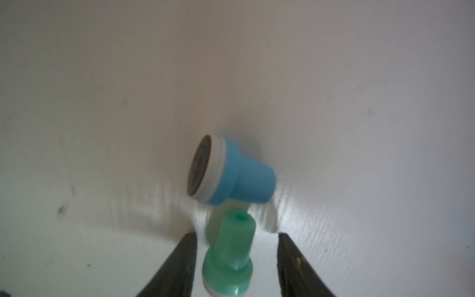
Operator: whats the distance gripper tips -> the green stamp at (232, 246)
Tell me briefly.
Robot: The distance separating the green stamp at (232, 246) from the fingertips is 1.8 cm.
